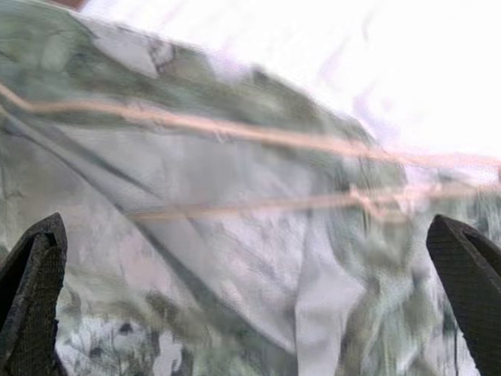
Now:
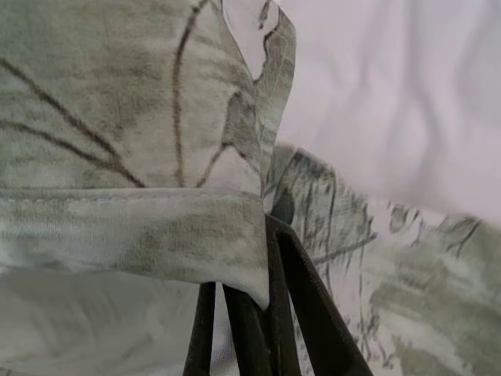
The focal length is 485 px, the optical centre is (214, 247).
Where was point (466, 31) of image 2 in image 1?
out of view
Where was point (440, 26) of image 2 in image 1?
out of view
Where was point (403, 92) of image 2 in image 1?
out of view
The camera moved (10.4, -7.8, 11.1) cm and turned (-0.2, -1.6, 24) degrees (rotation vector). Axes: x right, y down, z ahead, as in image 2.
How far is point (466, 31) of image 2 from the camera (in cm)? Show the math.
Match in image 1: out of view, so can't triangulate
Depth by eye ≈ 22.1 cm
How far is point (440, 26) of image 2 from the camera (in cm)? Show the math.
Match in image 1: out of view, so can't triangulate
Depth by eye ≈ 23.0 cm
